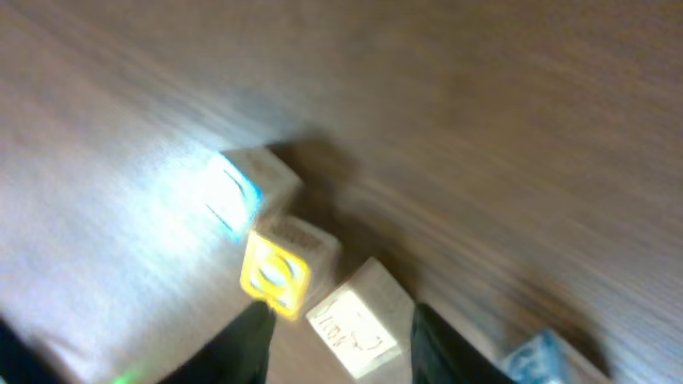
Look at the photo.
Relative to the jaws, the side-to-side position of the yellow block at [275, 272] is 3 cm to the left.
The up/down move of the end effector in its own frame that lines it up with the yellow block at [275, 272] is 2 cm down.
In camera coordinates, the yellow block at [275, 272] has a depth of 15 cm.
